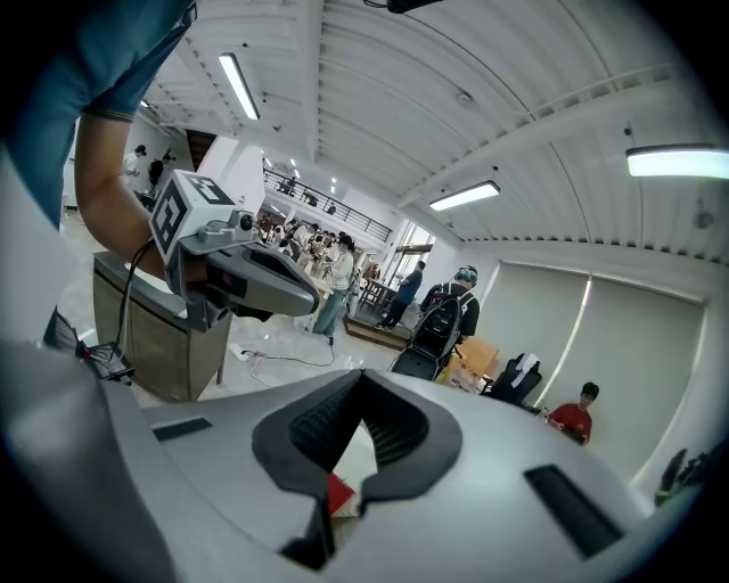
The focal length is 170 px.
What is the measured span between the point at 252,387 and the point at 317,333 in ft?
4.636

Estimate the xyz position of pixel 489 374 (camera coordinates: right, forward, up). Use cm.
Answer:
(206.1, 236.3, -144.2)

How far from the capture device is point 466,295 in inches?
49.62

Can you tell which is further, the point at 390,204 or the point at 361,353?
the point at 390,204

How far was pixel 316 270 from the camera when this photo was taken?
2607mm

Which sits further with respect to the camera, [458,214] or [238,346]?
[458,214]

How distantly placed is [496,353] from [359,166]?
3.873 meters

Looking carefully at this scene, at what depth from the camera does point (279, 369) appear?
1.483m

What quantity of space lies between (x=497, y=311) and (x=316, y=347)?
3105 mm

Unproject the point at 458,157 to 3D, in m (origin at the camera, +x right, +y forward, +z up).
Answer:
(1.069, 1.580, 1.523)

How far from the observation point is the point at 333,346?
93.96 inches

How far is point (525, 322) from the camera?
7.028 ft

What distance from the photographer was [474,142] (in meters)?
1.266

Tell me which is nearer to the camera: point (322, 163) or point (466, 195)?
point (466, 195)

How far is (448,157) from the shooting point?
1665mm

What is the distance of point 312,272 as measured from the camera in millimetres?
2573

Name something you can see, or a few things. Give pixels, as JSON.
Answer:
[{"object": "red book", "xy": [340, 493]}]

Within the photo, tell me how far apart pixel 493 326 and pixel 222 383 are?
3764 millimetres
